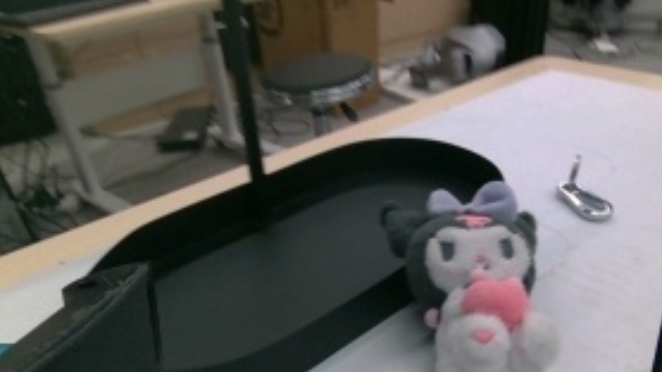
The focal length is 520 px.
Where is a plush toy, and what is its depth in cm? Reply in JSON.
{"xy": [465, 246], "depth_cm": 25.1}
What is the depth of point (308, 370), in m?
0.27
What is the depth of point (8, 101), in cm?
231.0
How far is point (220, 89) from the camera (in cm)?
194.1
